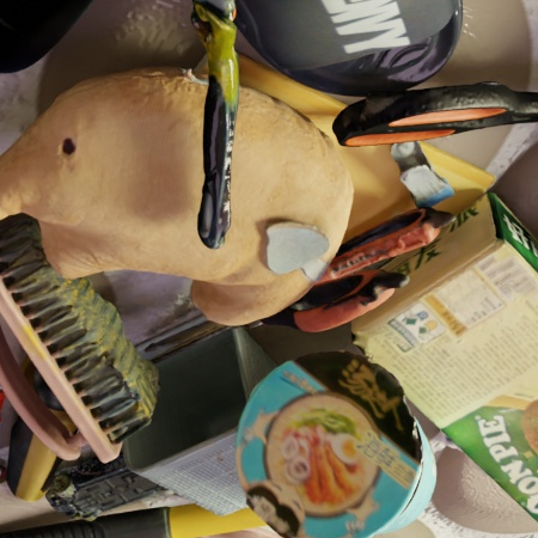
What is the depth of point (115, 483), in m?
0.78
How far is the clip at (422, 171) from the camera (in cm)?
62.9
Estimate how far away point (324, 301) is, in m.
0.63
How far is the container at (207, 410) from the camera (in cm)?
72.2
